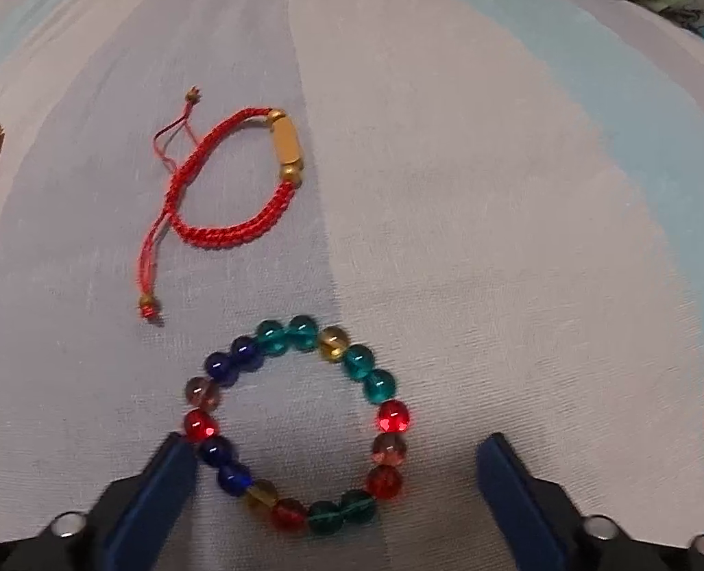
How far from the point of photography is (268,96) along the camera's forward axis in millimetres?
187

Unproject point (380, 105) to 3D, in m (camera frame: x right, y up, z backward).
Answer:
(0.013, 0.085, -0.186)

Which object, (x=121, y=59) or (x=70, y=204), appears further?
(x=121, y=59)

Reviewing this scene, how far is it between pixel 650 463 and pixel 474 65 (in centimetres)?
21.7

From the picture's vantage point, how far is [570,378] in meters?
0.123

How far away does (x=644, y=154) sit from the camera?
7.30 inches

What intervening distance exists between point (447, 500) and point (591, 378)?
0.211 ft

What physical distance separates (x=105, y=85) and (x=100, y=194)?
0.340 ft

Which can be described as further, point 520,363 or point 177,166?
point 177,166

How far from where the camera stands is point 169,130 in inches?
6.83

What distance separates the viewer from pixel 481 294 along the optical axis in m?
0.137

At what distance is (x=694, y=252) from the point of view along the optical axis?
0.152m

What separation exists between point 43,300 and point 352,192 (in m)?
0.125

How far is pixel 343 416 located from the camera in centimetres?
11.6

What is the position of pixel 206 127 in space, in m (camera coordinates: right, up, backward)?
(-0.065, 0.073, -0.174)

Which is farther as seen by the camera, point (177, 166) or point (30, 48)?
point (30, 48)

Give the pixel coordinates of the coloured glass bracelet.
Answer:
[297,424]

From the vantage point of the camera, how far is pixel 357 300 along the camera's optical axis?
13.4cm
